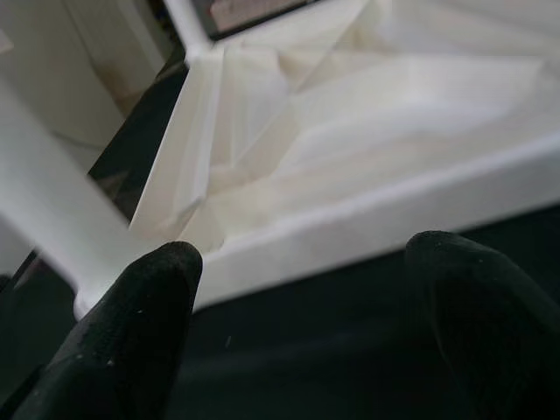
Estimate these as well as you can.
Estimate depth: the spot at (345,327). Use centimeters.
about 17.7 cm
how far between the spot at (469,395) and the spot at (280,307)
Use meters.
about 0.129 m
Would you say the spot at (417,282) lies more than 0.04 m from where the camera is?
yep
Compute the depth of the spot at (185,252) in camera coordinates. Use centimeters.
about 9.2 cm
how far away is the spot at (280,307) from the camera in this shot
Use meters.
about 0.194 m
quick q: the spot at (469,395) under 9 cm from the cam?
yep
